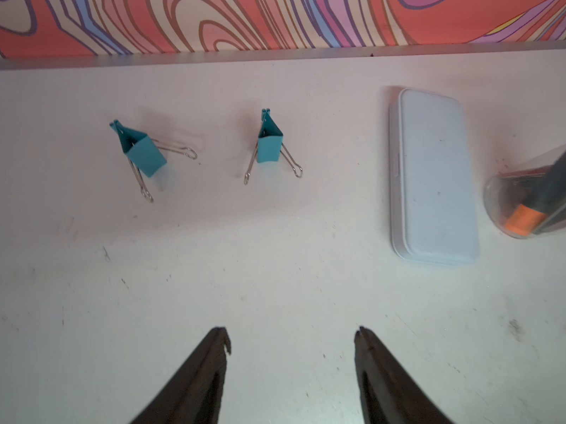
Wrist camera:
Prompt: What's the distance between the surface at (62, 264) and the surface at (531, 312)?
A: 135 millimetres
B: 260 millimetres
C: 964 millimetres
D: 501 millimetres
Response: D

Prompt: What's the distance between the surface at (544, 343) and the surface at (251, 373)?
A: 328 millimetres
B: 165 millimetres
Response: A

Prompt: What's the distance between the surface at (238, 266) and the surface at (184, 404)?
A: 108 millimetres
B: 304 millimetres
C: 65 millimetres
D: 182 millimetres
Response: D

Prompt: Work out how far the surface at (251, 373) is from the camera's viewpoint.
A: 432 millimetres
B: 222 millimetres
Response: B

Prompt: Give me the depth of the surface at (544, 343).
A: 82 millimetres
B: 471 millimetres
C: 263 millimetres
D: 147 millimetres
Response: C

Prompt: From this vantage point, how far off is the surface at (184, 404)?
A: 63 millimetres
B: 128 millimetres
Response: A

Prompt: So is the surface at (62, 264) further from the camera than 100 millimetres, would you say?
A: Yes
B: No
Response: A

Prompt: Depth of the surface at (531, 312) from the viewer?
A: 270 millimetres
B: 520 millimetres
Response: A

